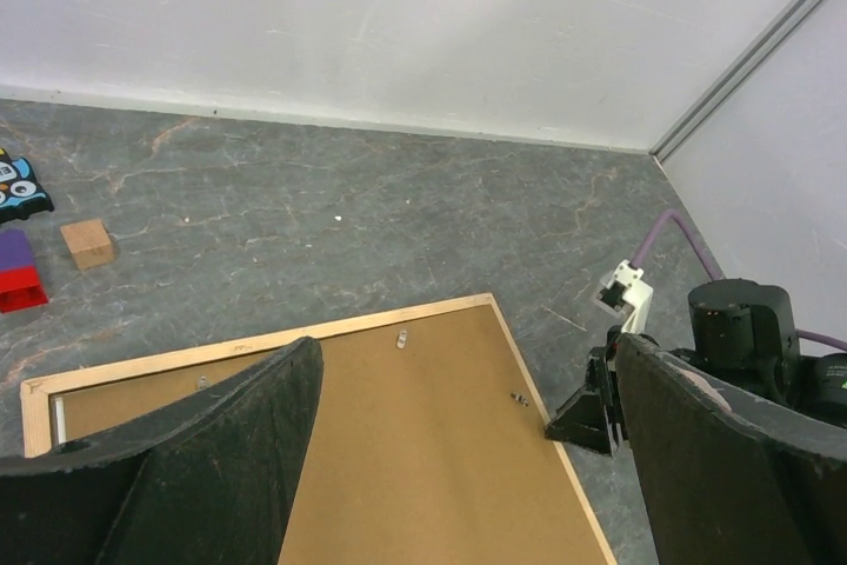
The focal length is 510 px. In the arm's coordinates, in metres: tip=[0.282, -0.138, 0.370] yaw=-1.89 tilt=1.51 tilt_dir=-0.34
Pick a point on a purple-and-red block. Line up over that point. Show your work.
Purple-and-red block: at (13, 287)
Spot straight below the gripper: (306, 538)
Error right in the image ≈ -0.261 m
Error up in the image ≈ 0.159 m
Image right, in the arm's axes = (cos(yaw), sin(yaw)) = (cos(-1.89), sin(-1.89)) = (-0.314, -0.949)
Image up, in the arm's axes = (-sin(yaw), cos(yaw)) = (0.949, -0.314)
Move = error right * image right + error up * image up = -0.261 * (-0.314, -0.949) + 0.159 * (0.949, -0.314) = (0.233, 0.198) m
Goal = tip + move = (0.282, -0.138) + (0.233, 0.198) = (0.515, 0.060) m
Distance to move = sqrt(0.233^2 + 0.198^2) = 0.306 m
Already lined up (within 0.02 m)? 0.306 >= 0.02, so no
